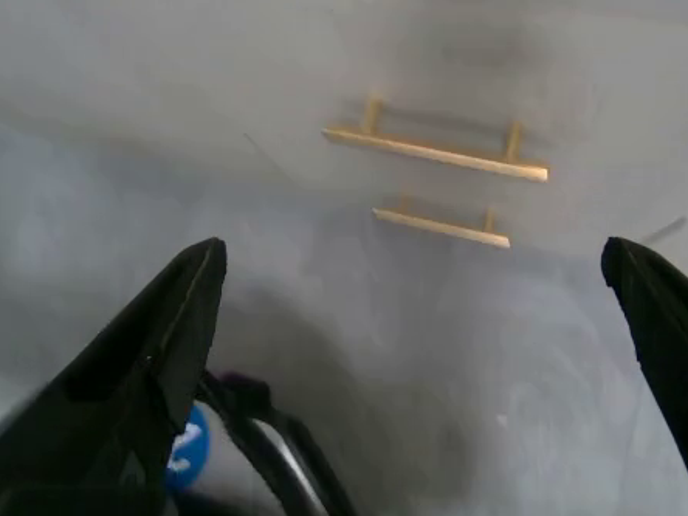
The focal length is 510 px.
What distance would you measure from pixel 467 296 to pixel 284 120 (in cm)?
42.1

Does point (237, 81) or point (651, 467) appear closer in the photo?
point (237, 81)

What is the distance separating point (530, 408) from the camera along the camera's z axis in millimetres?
657

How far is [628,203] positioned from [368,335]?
0.44m

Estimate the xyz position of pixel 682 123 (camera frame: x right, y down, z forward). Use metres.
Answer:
(0.158, -0.063, 0.225)

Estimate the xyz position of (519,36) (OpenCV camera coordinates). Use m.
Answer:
(0.071, -0.090, 0.200)

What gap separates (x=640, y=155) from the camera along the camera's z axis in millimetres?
266

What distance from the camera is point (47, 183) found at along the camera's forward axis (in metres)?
0.87

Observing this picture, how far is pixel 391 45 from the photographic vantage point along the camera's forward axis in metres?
0.23

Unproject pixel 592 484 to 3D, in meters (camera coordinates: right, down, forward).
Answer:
(0.321, 0.292, 0.626)

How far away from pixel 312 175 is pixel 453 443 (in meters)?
0.42

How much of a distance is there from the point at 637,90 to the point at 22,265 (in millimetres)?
925

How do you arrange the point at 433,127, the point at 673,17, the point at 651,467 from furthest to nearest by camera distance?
the point at 651,467
the point at 433,127
the point at 673,17

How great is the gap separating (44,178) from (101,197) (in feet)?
0.38

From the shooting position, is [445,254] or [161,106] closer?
[161,106]

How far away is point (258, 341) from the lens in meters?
0.75

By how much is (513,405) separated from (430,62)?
21.59 inches

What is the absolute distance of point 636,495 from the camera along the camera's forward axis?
2.011ft

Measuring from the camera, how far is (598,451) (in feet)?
2.07

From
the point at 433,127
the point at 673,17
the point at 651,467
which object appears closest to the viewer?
the point at 673,17

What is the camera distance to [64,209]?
0.86 metres

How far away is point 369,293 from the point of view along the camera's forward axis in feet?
2.38
